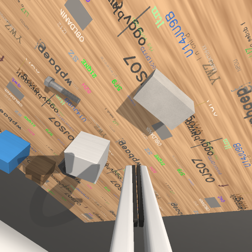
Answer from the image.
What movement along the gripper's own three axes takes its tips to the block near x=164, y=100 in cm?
The move is 3.0 centimeters right, 2.8 centimeters up and 6.4 centimeters forward.
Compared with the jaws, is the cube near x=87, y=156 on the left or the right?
Left, as far as I can tell.
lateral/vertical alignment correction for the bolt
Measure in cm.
9.4 centimeters left and 2.2 centimeters up, roughly.
